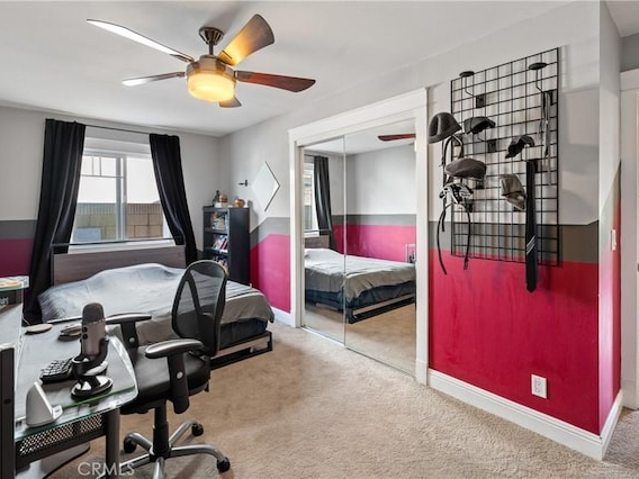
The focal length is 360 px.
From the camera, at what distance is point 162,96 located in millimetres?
3473

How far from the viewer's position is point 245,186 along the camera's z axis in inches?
192

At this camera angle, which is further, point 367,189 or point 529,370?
point 367,189

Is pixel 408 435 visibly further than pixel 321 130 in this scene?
No

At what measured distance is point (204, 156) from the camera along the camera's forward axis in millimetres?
5189

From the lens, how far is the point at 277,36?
92.5 inches

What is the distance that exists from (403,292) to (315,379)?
3.67 ft

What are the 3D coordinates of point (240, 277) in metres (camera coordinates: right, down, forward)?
(-1.05, 0.50, 4.68)

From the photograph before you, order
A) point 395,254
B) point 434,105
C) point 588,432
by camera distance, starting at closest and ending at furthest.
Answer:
1. point 588,432
2. point 434,105
3. point 395,254

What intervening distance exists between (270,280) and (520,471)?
10.5ft

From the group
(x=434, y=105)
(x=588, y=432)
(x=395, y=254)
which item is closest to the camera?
(x=588, y=432)

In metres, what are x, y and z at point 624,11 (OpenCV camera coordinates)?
(1.73, -1.29, 2.06)

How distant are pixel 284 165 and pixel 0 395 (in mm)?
3632

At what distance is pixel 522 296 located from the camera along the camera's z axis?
226 cm

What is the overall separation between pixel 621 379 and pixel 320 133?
10.3 ft

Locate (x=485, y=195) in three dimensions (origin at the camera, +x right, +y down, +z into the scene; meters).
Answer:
(1.11, -0.30, 2.40)

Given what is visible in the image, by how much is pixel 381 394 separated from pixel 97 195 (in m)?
4.11

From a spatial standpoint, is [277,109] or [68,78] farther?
[277,109]

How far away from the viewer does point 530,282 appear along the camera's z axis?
209 centimetres

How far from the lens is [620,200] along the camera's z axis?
2423 millimetres

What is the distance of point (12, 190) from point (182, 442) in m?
3.53

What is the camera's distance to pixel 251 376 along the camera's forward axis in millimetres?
2910

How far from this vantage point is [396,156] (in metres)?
3.26
